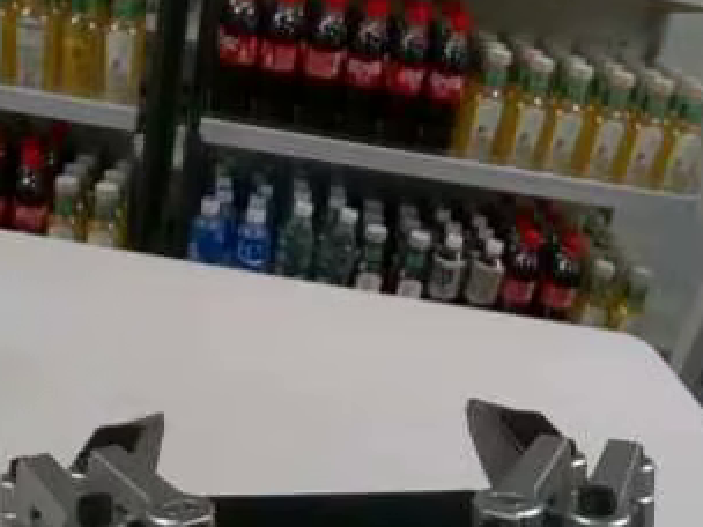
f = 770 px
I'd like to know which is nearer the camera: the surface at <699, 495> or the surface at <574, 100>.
the surface at <699, 495>
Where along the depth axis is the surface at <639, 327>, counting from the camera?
around 149 cm
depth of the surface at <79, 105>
around 123 cm
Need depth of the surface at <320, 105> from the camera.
around 132 cm
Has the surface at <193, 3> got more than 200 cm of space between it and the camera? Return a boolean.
false
